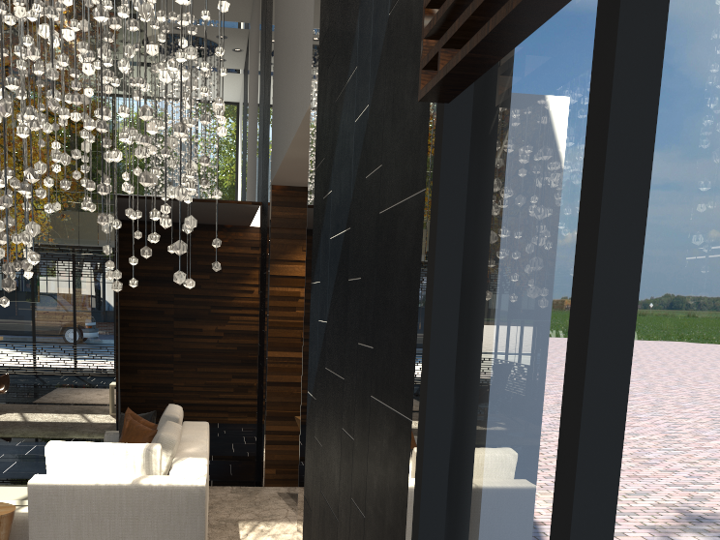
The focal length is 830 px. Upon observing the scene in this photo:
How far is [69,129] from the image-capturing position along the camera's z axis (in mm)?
8013

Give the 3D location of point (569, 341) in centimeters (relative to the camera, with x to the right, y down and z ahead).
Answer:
(26, 9, 105)

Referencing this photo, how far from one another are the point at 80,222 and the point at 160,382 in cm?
428

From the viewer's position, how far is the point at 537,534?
4.00 ft

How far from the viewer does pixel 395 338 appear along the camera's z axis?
2.31 m

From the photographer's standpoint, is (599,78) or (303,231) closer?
(599,78)

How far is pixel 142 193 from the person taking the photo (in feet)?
29.5

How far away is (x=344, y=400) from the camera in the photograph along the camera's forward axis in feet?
10.3

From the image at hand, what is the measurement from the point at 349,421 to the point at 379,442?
56 cm

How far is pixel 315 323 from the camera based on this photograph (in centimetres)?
414

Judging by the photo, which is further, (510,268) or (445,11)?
(445,11)

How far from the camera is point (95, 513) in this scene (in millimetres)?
4655

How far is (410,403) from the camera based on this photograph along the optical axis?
209cm

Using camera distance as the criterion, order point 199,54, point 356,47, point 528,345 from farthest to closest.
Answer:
1. point 199,54
2. point 356,47
3. point 528,345

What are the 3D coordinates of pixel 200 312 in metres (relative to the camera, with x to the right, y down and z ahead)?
(-2.26, 0.59, 11.93)

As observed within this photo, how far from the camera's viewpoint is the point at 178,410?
22.3 feet

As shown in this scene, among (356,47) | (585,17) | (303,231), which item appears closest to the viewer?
(585,17)

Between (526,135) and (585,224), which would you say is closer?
(585,224)

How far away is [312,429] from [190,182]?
153 cm

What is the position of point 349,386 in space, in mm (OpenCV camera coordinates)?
(-36, 419, 3022)

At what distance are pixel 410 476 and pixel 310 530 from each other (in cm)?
214

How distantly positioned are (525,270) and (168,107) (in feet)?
26.9

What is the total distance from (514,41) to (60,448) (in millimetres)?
4298
